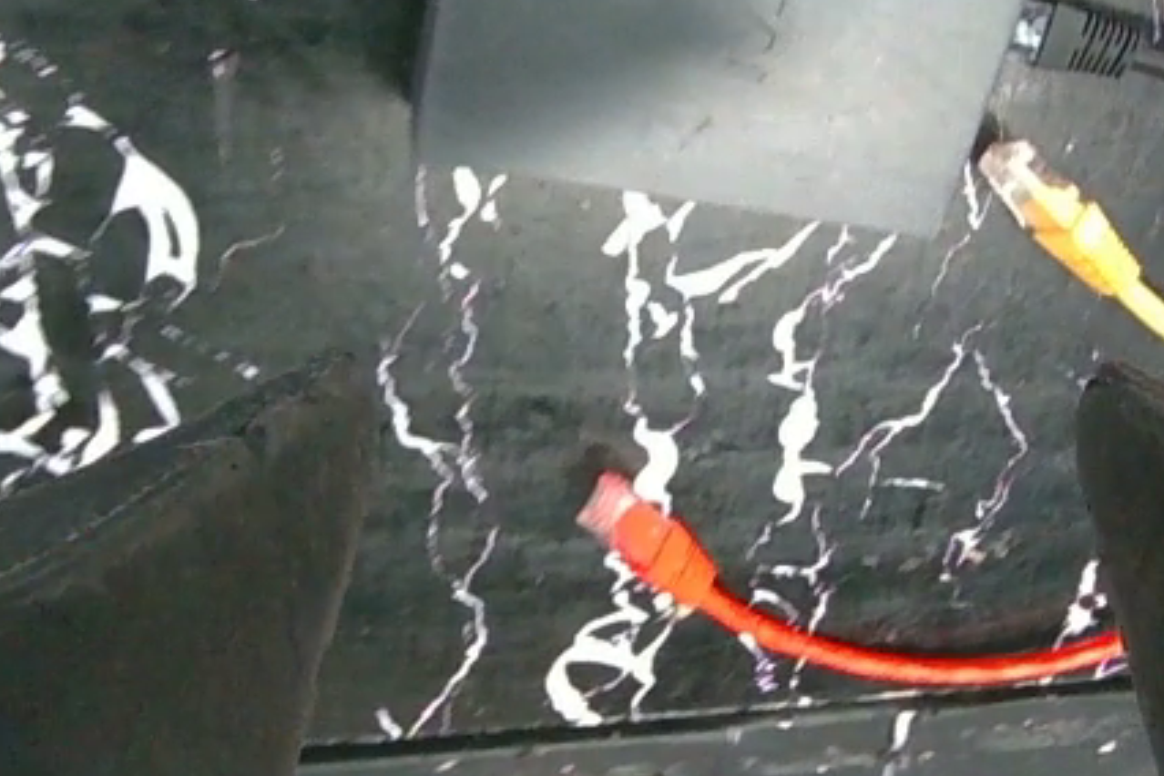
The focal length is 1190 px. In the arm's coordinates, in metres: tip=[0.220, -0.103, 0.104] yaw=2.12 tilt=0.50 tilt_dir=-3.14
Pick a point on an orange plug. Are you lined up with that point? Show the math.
Orange plug: pixel (629, 523)
Going straight down, the gripper lands at: (625, 175)
Error right in the image ≈ 0.000 m
Error up in the image ≈ -0.088 m
Image right, in the arm's axes = (cos(yaw), sin(yaw)) = (cos(2.12), sin(2.12)) = (-0.522, 0.853)
Image up, in the arm's axes = (-sin(yaw), cos(yaw)) = (-0.853, -0.522)
Move = error right * image right + error up * image up = 0.000 * (-0.522, 0.853) + (-0.088) * (-0.853, -0.522) = (0.075, 0.046) m
Target = tip + move = (0.220, -0.103) + (0.075, 0.046) = (0.295, -0.057) m
Distance to move = sqrt(0.075^2 + 0.046^2) = 0.088 m
Lined up (within 0.02 m)? 0.088 >= 0.02, so no
